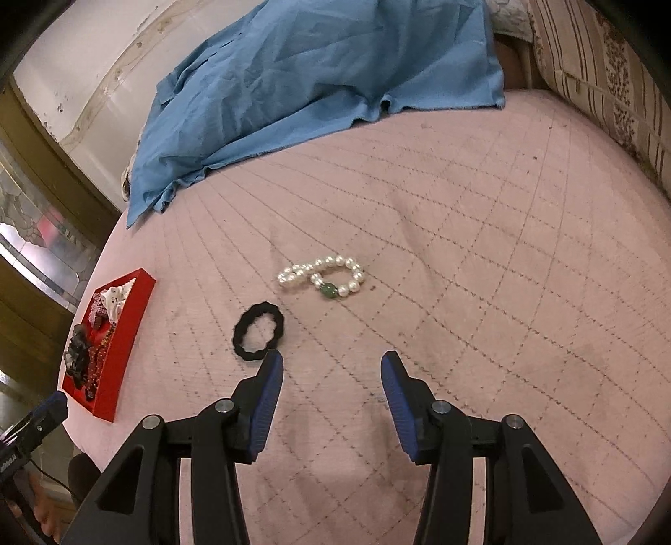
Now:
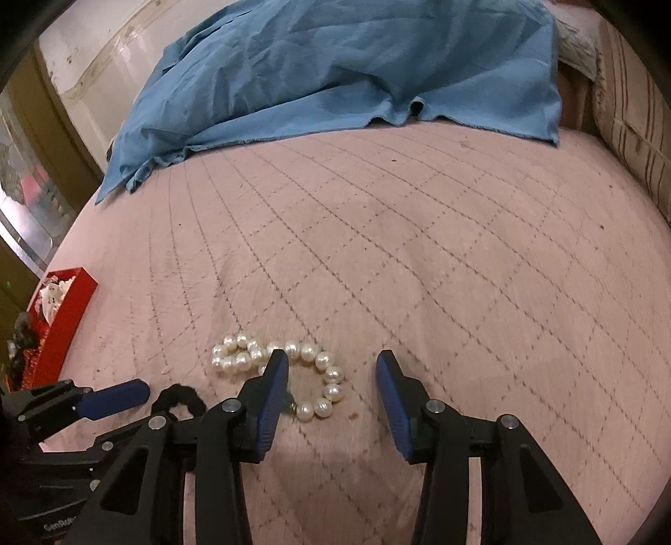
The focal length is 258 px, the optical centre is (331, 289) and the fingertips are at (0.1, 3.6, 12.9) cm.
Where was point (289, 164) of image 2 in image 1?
[301, 165]
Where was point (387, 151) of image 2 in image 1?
[369, 142]
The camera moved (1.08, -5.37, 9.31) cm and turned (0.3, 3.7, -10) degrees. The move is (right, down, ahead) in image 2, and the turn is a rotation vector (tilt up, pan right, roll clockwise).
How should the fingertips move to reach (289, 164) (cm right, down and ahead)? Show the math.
Same point in image 1: (301, 165)
Lens distortion: too large to triangulate
Depth by eye ≈ 25.7 cm
Right of the camera ≈ -4.6 cm
Down from the camera ≈ -13.6 cm
Offset = (right, down, depth) − fingertips = (-4.6, -13.6, 25.7) − (0.1, 3.6, 12.9) = (-4.7, -17.2, 12.8) cm
Between the fingers? no
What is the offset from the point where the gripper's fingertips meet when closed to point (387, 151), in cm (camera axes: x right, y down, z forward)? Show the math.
Same point in image 1: (369, 142)
Lens distortion: too large to triangulate
Depth by eye ≈ 23.4 cm
Right of the camera ≈ 5.8 cm
Down from the camera ≈ -14.2 cm
Offset = (right, down, depth) − fingertips = (5.8, -14.2, 23.4) − (0.1, 3.6, 12.9) = (5.7, -17.8, 10.5) cm
Between the fingers? no
